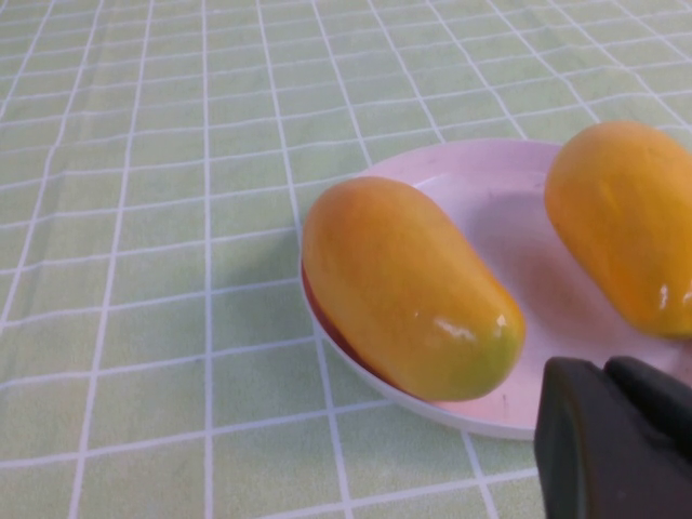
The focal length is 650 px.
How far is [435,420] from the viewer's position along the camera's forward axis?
0.238 m

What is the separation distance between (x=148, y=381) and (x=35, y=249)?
12.1cm

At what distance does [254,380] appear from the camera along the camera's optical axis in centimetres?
26.8

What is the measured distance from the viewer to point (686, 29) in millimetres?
475

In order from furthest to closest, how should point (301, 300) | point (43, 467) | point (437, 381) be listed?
point (301, 300), point (43, 467), point (437, 381)

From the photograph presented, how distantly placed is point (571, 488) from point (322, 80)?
1.369 feet

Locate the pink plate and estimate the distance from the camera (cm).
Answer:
[488,205], 33.8 cm

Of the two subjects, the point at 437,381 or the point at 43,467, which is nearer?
the point at 437,381

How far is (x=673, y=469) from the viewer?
0.077 meters

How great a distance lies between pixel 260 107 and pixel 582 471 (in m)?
0.392

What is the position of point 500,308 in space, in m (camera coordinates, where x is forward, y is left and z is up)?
(0.216, -0.052, -0.013)

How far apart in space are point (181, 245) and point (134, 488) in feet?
0.445

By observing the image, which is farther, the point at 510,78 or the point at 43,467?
the point at 510,78

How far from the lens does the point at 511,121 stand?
401 millimetres

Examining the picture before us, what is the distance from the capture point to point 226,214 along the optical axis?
35.3 centimetres

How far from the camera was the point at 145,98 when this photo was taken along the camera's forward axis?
45.7cm

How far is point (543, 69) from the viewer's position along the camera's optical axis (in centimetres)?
44.5

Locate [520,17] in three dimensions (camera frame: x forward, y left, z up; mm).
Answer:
(510, -138, 194)
